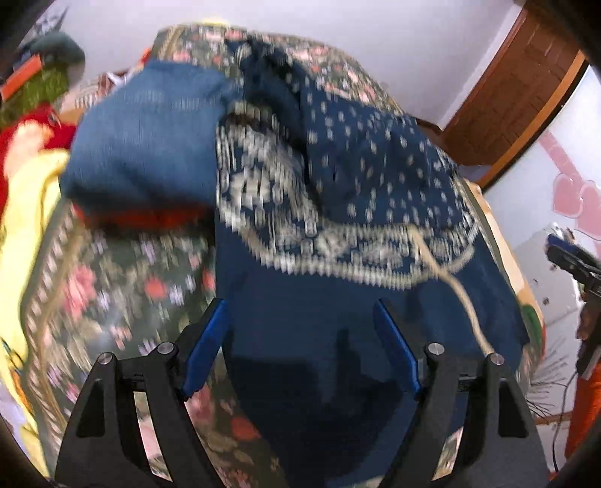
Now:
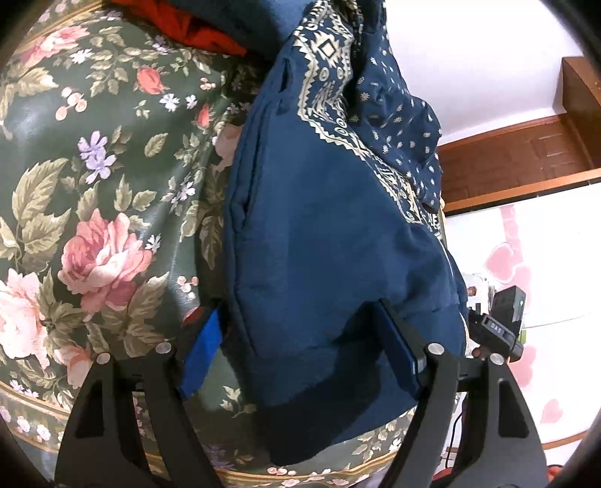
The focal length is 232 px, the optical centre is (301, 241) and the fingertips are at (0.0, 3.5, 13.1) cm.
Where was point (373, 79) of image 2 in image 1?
[322, 155]
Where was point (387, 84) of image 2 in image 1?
[339, 146]
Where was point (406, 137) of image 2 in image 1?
[392, 175]
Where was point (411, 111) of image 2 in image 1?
[378, 155]
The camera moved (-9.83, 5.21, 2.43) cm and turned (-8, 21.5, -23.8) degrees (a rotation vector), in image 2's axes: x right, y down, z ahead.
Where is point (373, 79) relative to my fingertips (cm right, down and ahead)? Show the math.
In image 1: (322, 155)
Lens distortion: too large to triangulate
Depth ≈ 18.8 cm
Right of the camera ≈ 7.5 cm
Down from the camera ≈ -16.8 cm
Offset = (right, down, depth) - fingertips = (7.5, -16.8, 18.8) - (0.0, 3.5, 13.1) = (7.5, -20.3, 5.7) cm
Between the fingers? no
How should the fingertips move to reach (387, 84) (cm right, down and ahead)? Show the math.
In image 1: (339, 146)
Lens distortion: too large to triangulate
Depth ≈ 19.8 cm
Right of the camera ≈ 9.5 cm
Down from the camera ≈ -17.3 cm
Offset = (right, down, depth) - fingertips = (9.5, -17.3, 19.8) - (0.0, 3.5, 13.1) = (9.5, -20.8, 6.7) cm
Between the fingers? no
